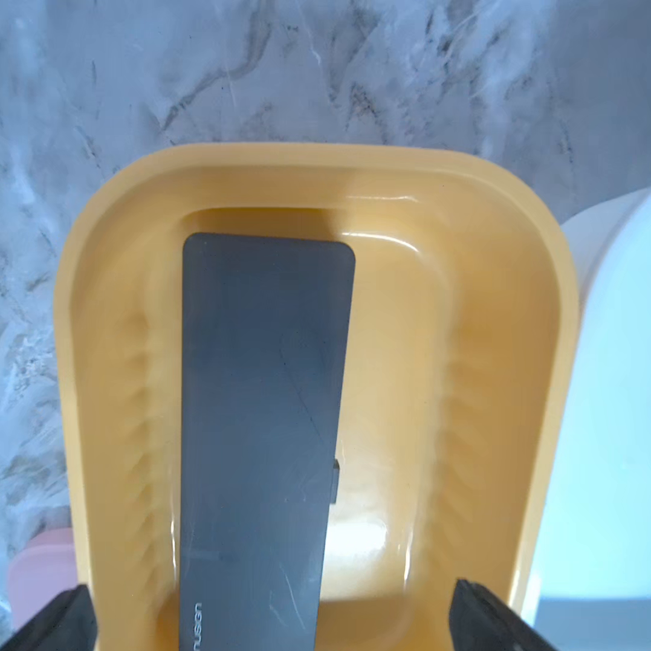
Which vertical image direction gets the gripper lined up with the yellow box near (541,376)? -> Up.
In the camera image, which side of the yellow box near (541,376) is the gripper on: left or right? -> Left.
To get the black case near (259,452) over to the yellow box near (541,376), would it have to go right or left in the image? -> Right.
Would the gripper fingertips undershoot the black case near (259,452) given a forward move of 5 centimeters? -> Yes.
